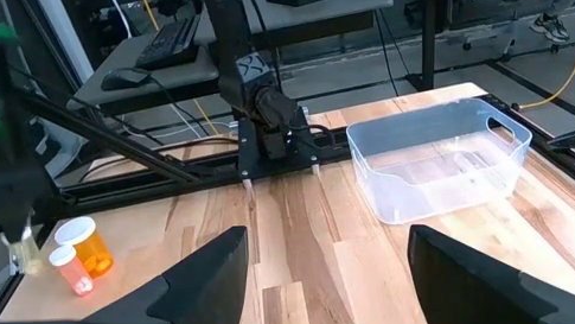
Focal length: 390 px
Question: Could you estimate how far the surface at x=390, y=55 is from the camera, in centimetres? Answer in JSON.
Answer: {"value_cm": 344.7}

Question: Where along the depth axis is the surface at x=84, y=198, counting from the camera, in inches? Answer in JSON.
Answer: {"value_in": 23.9}

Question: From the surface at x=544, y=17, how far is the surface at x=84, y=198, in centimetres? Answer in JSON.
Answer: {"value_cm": 338.0}

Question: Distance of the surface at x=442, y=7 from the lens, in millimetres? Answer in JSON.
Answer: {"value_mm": 3368}

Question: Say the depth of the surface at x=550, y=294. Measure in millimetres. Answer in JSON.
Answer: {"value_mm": 63}

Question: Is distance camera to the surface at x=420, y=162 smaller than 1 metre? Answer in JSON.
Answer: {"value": true}

